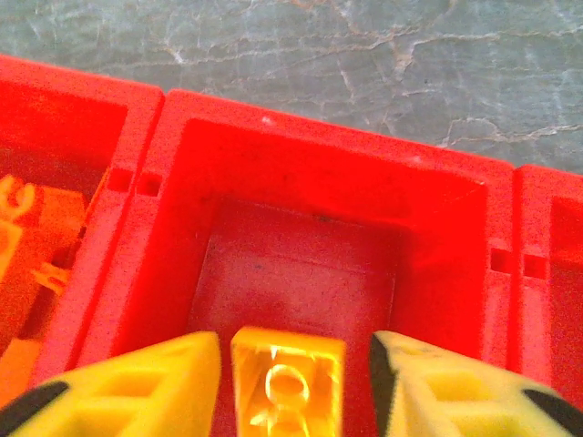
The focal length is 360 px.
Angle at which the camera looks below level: 75 deg
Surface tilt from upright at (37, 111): 2 deg
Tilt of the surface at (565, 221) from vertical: 2 deg
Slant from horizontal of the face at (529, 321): 5 deg
